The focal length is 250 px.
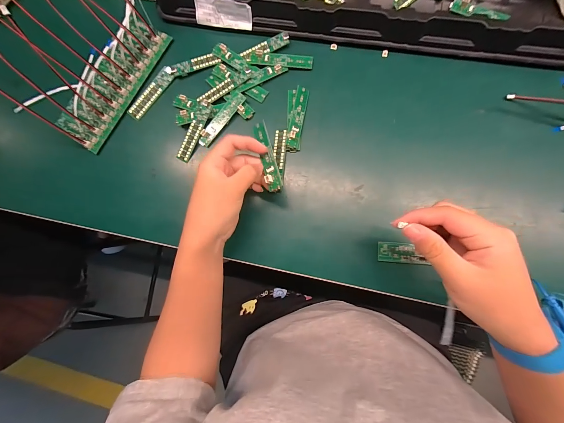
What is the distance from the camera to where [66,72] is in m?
0.305

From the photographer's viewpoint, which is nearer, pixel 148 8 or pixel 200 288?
pixel 200 288

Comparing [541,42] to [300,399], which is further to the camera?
[541,42]

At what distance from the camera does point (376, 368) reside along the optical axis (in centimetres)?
25.9

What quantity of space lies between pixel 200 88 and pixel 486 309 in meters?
0.394

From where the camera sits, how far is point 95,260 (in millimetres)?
1039

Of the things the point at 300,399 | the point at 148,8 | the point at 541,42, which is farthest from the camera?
the point at 148,8

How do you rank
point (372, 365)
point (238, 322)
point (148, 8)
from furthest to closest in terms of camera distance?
point (238, 322), point (148, 8), point (372, 365)

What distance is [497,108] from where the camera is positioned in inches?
12.14

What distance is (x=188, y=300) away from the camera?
0.882 ft

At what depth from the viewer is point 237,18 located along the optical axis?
342 millimetres

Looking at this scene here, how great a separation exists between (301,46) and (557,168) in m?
0.352

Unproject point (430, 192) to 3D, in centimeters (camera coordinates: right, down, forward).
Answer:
(18.1, -2.3, 30.9)

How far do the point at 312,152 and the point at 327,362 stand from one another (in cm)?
24.8

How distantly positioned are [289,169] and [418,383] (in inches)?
10.24

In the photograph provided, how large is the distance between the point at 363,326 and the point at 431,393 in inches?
3.99

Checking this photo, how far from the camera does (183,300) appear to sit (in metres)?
0.267

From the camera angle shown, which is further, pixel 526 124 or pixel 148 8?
pixel 148 8

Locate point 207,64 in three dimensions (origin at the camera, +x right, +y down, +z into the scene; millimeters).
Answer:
(-104, -206, 354)

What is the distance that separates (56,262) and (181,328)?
517 mm

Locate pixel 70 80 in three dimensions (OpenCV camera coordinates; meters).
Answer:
(-0.258, -0.160, 0.311)

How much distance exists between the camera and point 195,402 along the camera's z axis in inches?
9.93

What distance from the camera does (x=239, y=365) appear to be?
37.9 cm
